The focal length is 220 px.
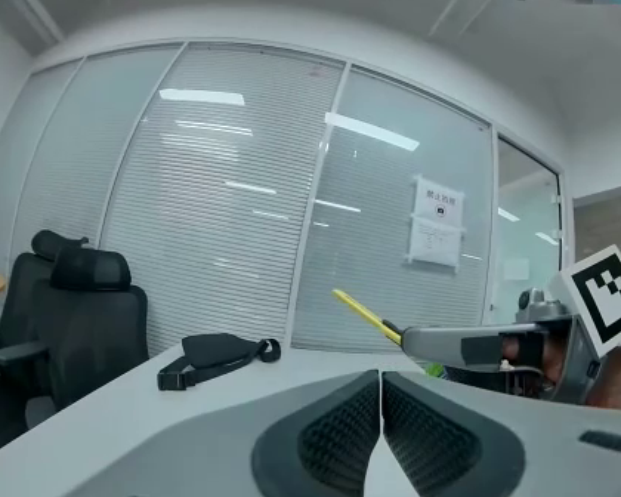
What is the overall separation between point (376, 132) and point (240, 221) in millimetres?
827

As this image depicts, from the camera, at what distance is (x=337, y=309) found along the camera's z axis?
1.005 meters

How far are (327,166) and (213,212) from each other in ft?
1.880

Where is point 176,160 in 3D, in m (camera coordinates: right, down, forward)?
(-0.681, -0.434, 1.074)

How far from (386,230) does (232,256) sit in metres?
0.726

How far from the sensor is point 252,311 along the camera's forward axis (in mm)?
995

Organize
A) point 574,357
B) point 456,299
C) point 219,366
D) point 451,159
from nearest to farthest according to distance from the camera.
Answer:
point 574,357 < point 219,366 < point 456,299 < point 451,159

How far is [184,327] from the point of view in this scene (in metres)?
0.983

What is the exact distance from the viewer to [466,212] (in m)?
1.057

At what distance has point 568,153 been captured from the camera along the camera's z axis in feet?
3.665

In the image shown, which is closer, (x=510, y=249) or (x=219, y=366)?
(x=219, y=366)

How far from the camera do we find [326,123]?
1104 mm

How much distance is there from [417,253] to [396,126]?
2.402 feet

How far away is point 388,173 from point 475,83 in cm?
116.3

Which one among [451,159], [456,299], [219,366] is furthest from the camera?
[451,159]

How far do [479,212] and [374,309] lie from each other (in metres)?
0.862

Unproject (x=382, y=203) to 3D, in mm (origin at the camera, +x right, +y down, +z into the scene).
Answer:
(347, -230, 1060)

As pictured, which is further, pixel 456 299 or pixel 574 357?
pixel 456 299

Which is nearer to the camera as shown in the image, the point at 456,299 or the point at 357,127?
the point at 456,299

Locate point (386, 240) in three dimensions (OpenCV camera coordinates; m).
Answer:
(0.365, -0.043, 1.039)

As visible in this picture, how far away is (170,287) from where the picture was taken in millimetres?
1004

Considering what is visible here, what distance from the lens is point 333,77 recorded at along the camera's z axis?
1.145 meters

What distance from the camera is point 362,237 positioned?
1.041m
